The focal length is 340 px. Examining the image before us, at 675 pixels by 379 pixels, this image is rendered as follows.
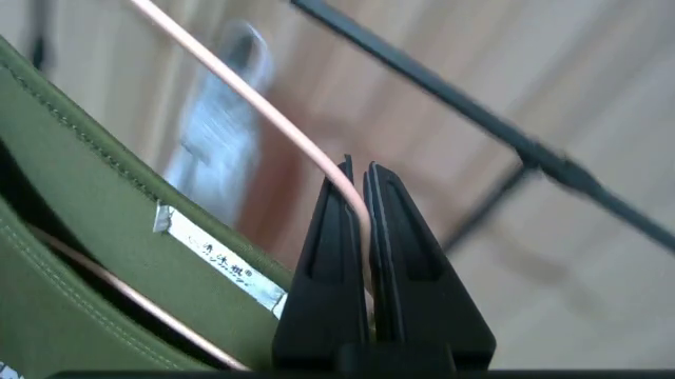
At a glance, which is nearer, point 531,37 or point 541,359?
point 531,37

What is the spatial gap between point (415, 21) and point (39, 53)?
781 mm

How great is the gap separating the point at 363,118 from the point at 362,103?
29 mm

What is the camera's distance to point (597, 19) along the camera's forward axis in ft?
1.598

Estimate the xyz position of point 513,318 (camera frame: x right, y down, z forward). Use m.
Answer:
(0.433, 0.317, 0.843)

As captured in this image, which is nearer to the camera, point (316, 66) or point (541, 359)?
point (316, 66)

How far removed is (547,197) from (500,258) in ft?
0.573

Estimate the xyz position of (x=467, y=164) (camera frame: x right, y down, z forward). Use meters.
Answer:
(0.248, -0.047, 0.653)

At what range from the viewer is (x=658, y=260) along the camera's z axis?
2.194ft

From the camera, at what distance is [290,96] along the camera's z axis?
659mm

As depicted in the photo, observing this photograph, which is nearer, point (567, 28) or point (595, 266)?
point (567, 28)

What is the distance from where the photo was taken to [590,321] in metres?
0.792

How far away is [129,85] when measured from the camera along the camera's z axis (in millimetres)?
768

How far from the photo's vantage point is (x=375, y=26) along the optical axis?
1.833ft

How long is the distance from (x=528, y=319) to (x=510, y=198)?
36.2 cm

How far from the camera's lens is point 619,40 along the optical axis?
496mm

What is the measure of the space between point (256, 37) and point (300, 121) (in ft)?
0.557

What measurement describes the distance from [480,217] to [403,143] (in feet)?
0.750

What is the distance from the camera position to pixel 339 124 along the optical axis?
0.667m

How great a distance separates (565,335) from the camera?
83.3 centimetres

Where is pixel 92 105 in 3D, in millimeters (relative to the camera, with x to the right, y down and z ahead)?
(-588, -202, 822)
